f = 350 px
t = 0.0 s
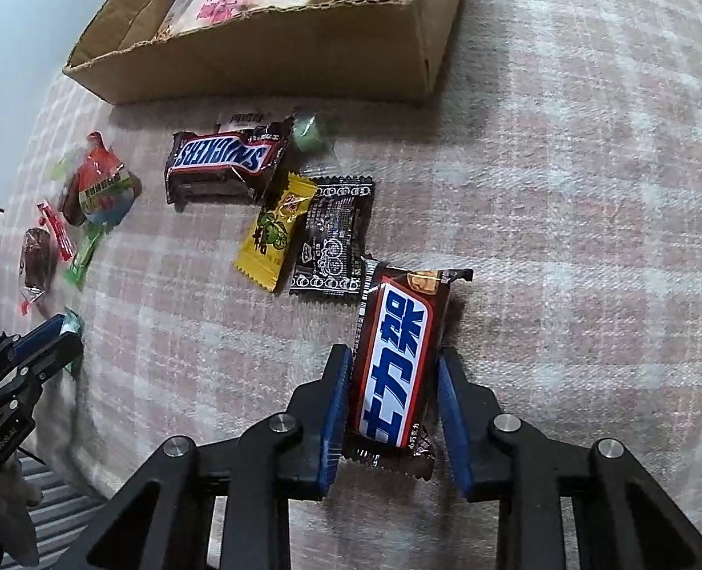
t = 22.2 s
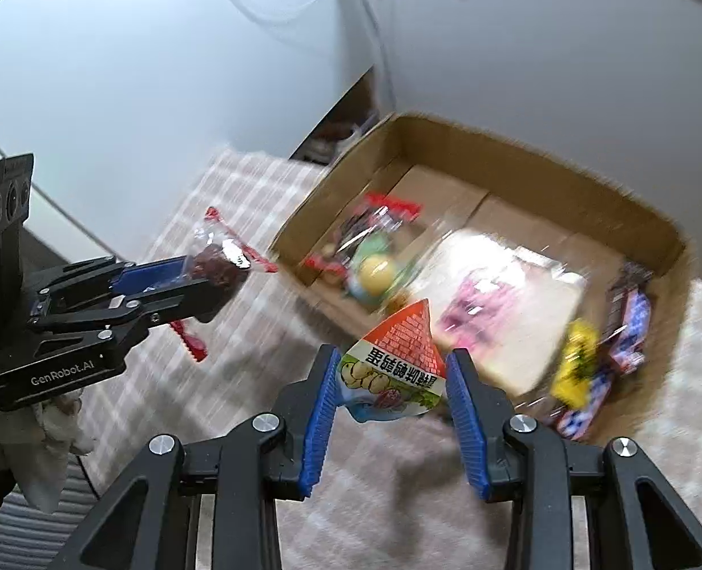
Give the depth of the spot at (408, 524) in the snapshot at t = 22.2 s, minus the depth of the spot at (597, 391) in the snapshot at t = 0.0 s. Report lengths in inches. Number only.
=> 3.3
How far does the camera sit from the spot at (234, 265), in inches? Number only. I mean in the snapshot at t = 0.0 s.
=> 6.1
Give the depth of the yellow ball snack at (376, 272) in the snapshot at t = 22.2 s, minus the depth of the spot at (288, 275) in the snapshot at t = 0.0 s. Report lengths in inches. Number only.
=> 3.7
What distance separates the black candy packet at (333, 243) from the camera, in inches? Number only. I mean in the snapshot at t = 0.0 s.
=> 5.3
